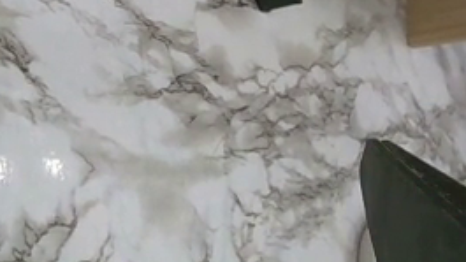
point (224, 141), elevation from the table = 0.000 m
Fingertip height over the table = 0.162 m
